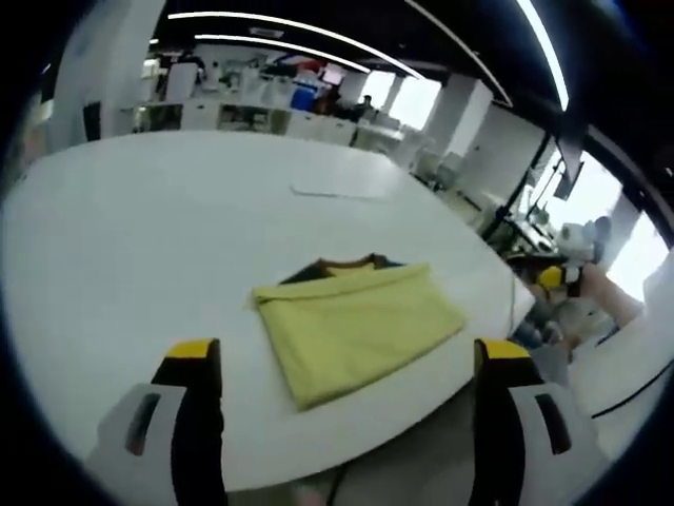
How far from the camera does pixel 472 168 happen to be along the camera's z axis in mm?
4546

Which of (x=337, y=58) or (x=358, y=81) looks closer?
(x=337, y=58)

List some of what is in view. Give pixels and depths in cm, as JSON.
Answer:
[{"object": "white table", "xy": [158, 232], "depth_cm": 31.0}, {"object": "thin flat strip", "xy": [318, 194], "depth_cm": 61.6}, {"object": "template", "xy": [342, 187], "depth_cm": 71.3}, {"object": "yellow garment", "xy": [358, 327], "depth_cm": 32.3}]

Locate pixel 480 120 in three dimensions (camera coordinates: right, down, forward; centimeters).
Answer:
(281.1, -264.4, 348.6)

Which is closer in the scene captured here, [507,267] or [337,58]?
[507,267]

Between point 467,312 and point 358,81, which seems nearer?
point 467,312

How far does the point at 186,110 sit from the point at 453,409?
103.28 inches

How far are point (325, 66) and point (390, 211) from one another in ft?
29.436

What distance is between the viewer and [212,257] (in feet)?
1.063

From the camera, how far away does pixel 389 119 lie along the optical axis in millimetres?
4312

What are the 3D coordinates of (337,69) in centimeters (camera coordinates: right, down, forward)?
(-33.2, -705.1, 677.5)

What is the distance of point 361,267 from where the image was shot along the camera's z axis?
0.432 metres

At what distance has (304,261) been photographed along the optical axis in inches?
15.53

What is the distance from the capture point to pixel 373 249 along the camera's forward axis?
0.498m

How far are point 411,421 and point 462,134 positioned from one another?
15.610ft

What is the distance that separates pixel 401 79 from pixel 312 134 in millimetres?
6130

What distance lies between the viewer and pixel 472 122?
3464 mm

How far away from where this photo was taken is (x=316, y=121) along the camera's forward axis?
2.178 m
